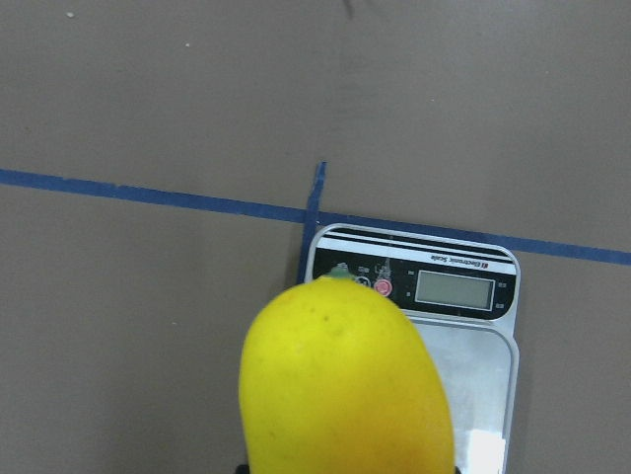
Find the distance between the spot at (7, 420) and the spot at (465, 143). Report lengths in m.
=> 0.368
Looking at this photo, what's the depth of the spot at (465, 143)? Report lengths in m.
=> 0.336
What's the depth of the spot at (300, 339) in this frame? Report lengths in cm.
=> 15.0
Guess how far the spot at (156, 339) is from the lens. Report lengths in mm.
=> 310
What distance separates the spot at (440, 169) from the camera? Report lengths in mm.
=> 333
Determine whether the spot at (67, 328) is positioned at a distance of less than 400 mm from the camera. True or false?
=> true
